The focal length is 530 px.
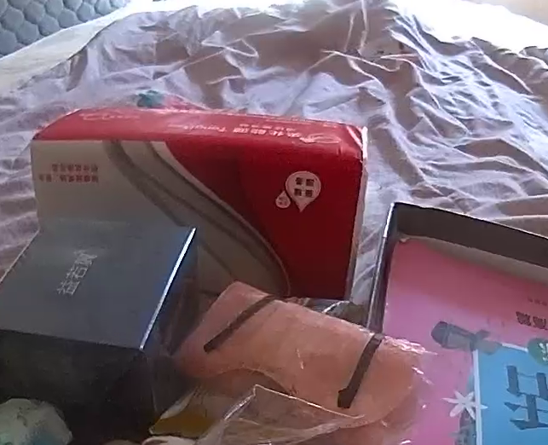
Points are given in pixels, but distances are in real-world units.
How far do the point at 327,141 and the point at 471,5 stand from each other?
1447 mm

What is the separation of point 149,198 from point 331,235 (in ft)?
0.30

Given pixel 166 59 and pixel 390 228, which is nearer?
pixel 390 228

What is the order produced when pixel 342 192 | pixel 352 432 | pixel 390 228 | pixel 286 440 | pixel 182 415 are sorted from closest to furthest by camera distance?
1. pixel 286 440
2. pixel 352 432
3. pixel 182 415
4. pixel 342 192
5. pixel 390 228

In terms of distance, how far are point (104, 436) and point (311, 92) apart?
42.2 centimetres

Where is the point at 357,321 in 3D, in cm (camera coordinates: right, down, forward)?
(3.9, 4.6, 24.2)

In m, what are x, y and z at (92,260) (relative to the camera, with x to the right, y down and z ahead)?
(-0.073, 0.013, 0.205)

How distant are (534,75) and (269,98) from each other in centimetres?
43.7

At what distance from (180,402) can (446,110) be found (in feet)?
1.57

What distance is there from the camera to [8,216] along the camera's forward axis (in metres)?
0.34

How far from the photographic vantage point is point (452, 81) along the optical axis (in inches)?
25.95

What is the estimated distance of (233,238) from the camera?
0.869 ft

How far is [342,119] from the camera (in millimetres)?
493

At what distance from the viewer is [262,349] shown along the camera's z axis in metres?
0.18

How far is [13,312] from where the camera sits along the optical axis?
178 millimetres

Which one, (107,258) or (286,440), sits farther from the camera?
(107,258)

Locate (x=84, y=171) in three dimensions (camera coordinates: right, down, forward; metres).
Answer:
(-0.097, -0.030, 0.263)

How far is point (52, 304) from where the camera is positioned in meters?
0.18

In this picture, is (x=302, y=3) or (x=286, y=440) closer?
(x=286, y=440)

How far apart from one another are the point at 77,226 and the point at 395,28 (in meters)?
0.63

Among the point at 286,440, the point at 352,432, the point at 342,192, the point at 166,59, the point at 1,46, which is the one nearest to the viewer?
the point at 286,440

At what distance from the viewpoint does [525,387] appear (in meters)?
0.22

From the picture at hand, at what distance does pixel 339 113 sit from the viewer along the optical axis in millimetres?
501
